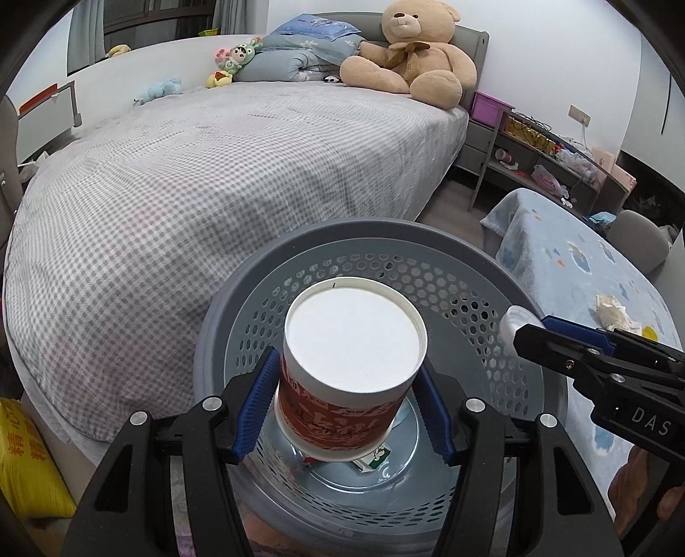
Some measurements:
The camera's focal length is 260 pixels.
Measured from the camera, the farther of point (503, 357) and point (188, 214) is point (503, 357).
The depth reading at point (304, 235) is 215 mm.
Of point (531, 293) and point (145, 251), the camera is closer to point (145, 251).
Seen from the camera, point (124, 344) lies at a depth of 133 mm.
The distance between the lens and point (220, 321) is 151 mm.
